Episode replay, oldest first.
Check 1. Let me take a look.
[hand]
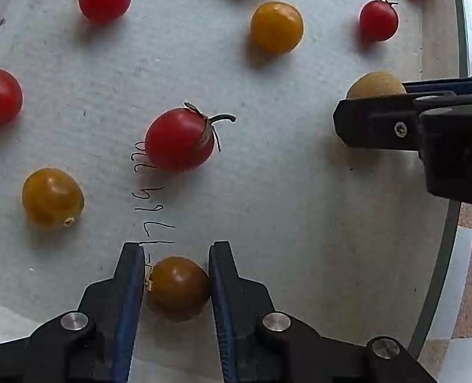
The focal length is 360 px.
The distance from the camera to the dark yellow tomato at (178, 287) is 114 mm.
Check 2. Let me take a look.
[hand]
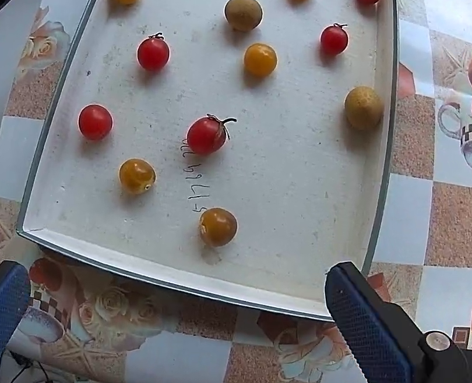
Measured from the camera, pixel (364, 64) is 239 mm away.
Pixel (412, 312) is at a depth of 230 mm.
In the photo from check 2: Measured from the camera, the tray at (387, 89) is 216 mm away.
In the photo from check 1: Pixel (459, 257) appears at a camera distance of 168 mm.
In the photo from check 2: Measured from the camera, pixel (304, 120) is 231 mm away.
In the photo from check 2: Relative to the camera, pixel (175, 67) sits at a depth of 229 mm.
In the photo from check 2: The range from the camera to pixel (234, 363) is 217 mm.
